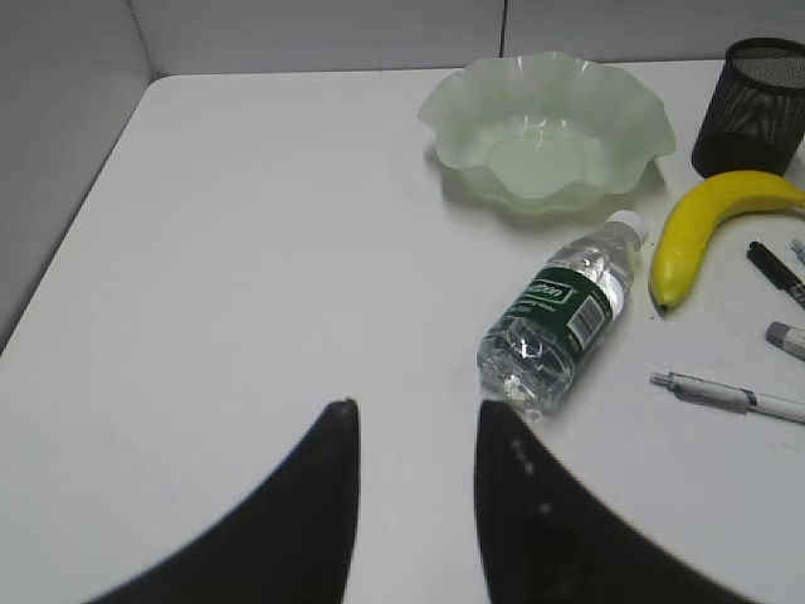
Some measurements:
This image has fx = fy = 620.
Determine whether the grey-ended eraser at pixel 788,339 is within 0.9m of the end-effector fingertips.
Yep.
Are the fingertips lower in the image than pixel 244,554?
Nope.
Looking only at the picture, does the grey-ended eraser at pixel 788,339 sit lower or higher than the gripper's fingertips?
Higher.
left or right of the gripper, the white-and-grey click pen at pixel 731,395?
right
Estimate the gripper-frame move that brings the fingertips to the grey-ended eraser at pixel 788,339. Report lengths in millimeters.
right: 254, down: 113, forward: 280
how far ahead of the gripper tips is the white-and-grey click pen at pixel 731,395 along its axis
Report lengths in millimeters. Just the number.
244
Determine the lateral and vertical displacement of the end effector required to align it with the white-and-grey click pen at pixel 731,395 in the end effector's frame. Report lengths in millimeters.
right: 203, down: 135
